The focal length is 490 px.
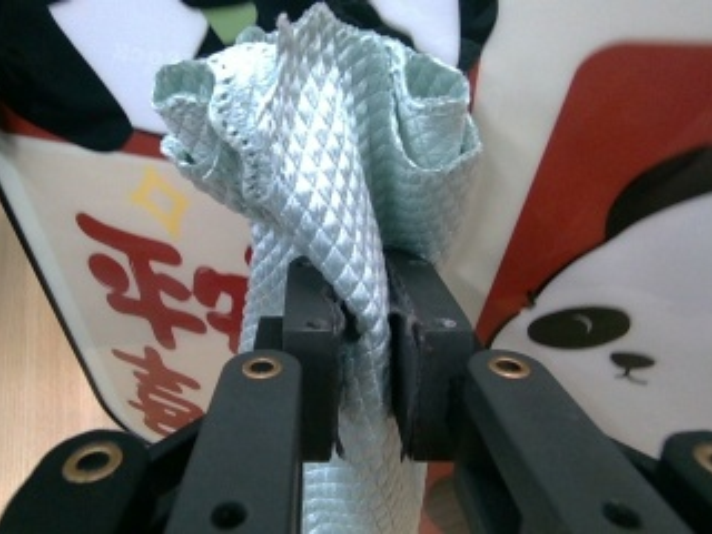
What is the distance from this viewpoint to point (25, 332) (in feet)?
0.905

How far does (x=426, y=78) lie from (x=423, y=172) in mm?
14

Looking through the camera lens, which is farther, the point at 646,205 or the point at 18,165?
the point at 18,165

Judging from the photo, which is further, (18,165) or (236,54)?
(18,165)

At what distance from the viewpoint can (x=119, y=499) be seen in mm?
49

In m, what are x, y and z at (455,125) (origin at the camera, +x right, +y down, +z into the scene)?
(0.015, -0.021, 0.074)

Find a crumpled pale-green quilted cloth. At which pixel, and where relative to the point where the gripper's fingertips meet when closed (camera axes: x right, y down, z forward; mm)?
[337,167], offset (-3, -23, -33)

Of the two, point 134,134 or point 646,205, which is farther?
point 134,134

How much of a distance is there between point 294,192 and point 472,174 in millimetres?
28

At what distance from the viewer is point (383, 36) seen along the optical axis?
71mm

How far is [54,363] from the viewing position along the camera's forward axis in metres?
0.260

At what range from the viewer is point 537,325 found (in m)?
0.104

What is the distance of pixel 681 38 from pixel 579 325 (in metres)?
0.053

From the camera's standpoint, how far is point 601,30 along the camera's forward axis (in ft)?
0.233

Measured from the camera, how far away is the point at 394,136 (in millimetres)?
78

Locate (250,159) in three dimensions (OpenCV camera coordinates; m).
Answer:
(-0.017, -0.017, 0.077)

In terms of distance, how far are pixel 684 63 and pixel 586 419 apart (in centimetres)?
5.0

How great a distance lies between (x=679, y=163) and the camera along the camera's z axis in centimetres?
7.8
